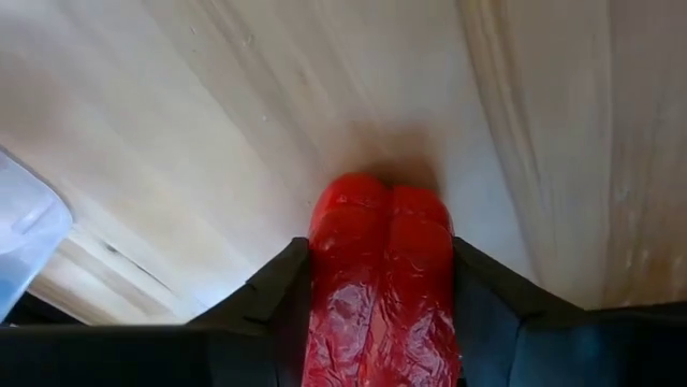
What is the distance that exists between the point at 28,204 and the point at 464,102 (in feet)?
0.612

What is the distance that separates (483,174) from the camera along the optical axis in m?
0.121

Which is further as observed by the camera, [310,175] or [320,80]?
[310,175]

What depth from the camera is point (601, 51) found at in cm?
8.8

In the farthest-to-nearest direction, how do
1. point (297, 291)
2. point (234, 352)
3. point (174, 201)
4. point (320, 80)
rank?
point (174, 201), point (320, 80), point (297, 291), point (234, 352)

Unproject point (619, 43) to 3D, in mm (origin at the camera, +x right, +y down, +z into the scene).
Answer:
(69, -38, 87)

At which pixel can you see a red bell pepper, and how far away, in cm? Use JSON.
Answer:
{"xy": [381, 268], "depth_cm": 9.4}

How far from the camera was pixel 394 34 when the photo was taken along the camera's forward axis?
93 millimetres

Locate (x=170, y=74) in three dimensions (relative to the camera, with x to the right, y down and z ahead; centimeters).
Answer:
(-5.6, -3.9, 11.1)

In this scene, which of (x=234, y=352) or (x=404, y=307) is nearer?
(x=234, y=352)

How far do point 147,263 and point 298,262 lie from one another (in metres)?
0.154

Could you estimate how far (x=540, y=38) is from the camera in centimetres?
8.8

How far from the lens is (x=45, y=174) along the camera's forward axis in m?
0.153

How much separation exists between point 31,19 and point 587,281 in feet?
0.750

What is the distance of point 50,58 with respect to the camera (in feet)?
0.369

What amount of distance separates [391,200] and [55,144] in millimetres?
138

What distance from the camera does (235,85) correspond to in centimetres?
11.0

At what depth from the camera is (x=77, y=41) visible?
0.107m
